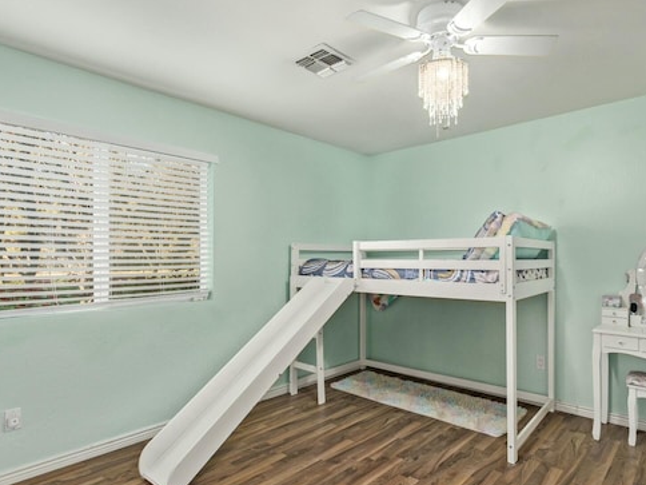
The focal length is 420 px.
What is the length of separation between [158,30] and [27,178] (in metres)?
1.14

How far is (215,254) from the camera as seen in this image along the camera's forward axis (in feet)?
10.9

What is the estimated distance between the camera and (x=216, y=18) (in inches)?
80.9

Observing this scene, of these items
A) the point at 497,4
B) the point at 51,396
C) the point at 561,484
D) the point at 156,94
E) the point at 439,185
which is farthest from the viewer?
the point at 439,185

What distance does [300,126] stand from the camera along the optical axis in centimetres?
369

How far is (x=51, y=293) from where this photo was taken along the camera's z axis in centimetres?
257

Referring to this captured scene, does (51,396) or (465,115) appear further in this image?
(465,115)

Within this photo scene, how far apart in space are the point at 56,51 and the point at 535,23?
2.54 metres

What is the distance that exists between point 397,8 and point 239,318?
2.49 metres

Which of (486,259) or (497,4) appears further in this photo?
(486,259)

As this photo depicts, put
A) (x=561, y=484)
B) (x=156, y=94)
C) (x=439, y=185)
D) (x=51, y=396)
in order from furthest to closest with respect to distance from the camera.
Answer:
(x=439, y=185)
(x=156, y=94)
(x=51, y=396)
(x=561, y=484)

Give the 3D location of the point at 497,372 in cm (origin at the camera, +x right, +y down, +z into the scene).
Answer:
(155, 115, 355)

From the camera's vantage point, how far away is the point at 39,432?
2.49 metres

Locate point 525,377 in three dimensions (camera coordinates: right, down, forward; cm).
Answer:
(171, 114, 337)

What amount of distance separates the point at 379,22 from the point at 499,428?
2699 mm

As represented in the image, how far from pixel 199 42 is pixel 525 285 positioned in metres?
2.40

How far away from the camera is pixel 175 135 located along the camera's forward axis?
3.12 meters

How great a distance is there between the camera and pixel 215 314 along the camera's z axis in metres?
3.29

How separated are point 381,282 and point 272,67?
5.31ft

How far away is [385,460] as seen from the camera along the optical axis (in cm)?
250

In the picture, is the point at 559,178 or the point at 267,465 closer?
the point at 267,465

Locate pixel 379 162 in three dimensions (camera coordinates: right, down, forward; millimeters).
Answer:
(637, -878, 4585)

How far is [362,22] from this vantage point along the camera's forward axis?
1671 millimetres
